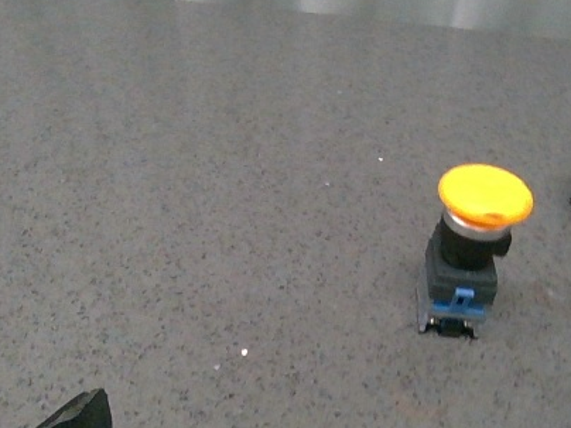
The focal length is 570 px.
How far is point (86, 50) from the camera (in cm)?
57.7
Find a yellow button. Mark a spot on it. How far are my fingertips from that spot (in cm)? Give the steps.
Where the fingertips would meet: pixel (331, 402), depth: about 10.2 cm
Yellow button: pixel (482, 194), depth: about 24.6 cm
Ahead = object depth - fingertip depth = 24.6 - 10.2 = 14.4 cm
Right of the fingertips: about 7.9 cm
Down from the fingertips: about -6.1 cm
Total distance = sqrt(ahead^2 + right^2 + down^2) = sqrt(14.4^2 + 7.9^2 + (-6.1)^2) = 17.5 cm
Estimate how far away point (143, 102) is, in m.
0.486
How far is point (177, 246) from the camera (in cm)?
33.1
